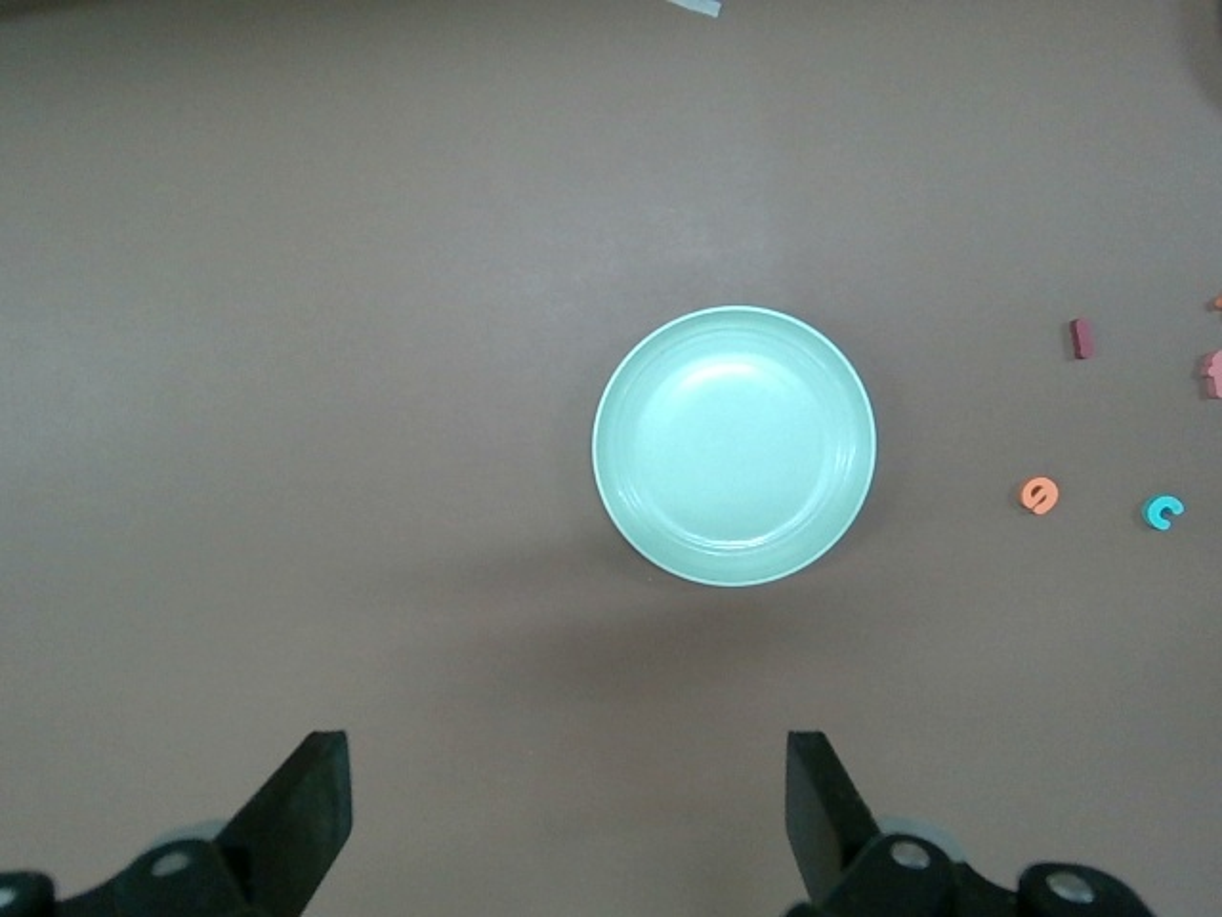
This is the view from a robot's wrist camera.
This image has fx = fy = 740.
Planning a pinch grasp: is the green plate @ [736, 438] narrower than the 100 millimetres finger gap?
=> no
